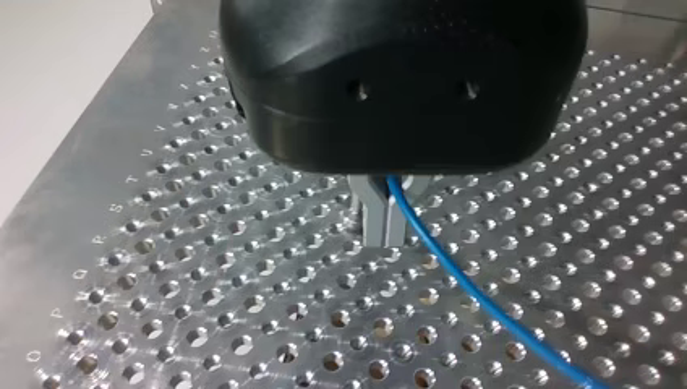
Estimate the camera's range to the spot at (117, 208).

Approximately 255 millimeters.

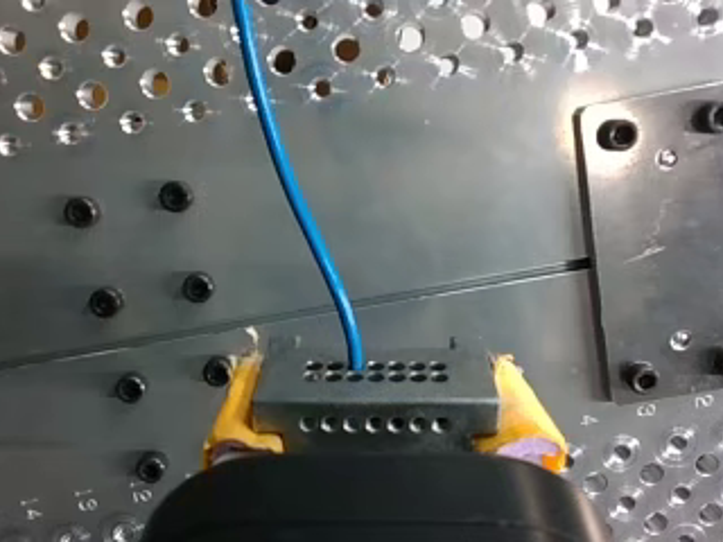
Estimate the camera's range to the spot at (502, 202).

Approximately 222 millimeters.

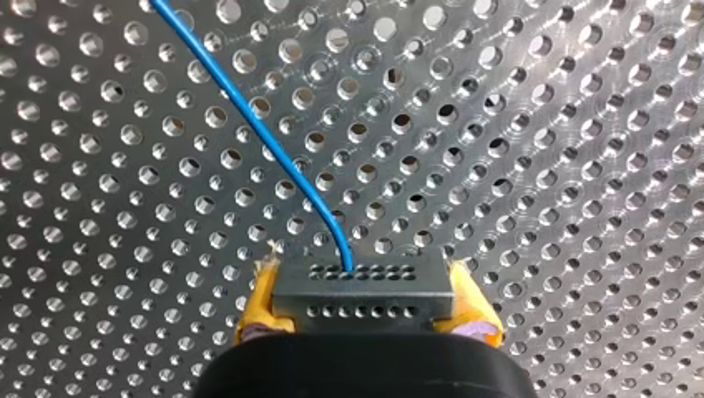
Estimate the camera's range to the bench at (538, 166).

Approximately 230 millimeters.

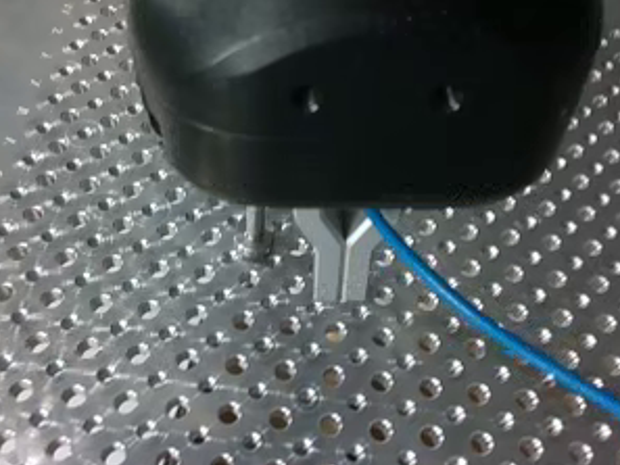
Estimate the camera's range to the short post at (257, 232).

Approximately 278 millimeters.

